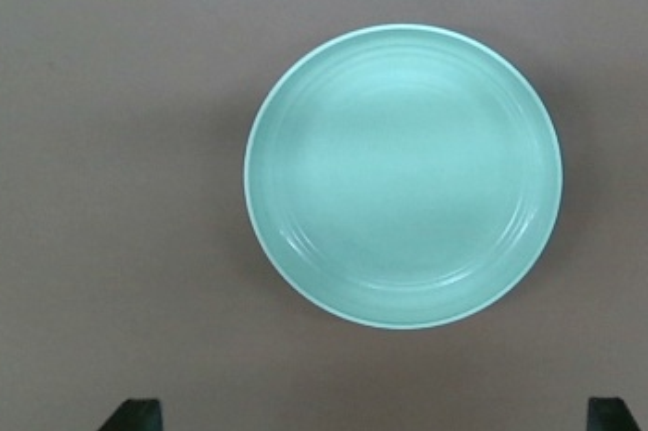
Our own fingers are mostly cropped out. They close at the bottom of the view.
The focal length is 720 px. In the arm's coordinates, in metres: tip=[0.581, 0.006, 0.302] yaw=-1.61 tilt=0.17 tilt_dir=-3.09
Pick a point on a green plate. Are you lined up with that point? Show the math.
Green plate: pixel (402, 163)
Going straight down, the gripper lands at: (397, 120)
Error right in the picture ≈ 0.002 m
Error up in the picture ≈ -0.028 m
Picture right, in the arm's axes = (cos(yaw), sin(yaw)) = (cos(-1.61), sin(-1.61)) = (-0.039, -0.999)
Picture up, in the arm's axes = (-sin(yaw), cos(yaw)) = (0.999, -0.039)
Move = error right · picture right + error up · picture up = 0.002 · (-0.039, -0.999) + (-0.028) · (0.999, -0.039) = (-0.028, -0.001) m
New position = tip + move = (0.581, 0.006) + (-0.028, -0.001) = (0.553, 0.005) m
Length of the move = √((-0.028)² + (-0.001)²) = 0.028 m
Lined up (within 0.02 m)? 0.028 ≥ 0.02, so no
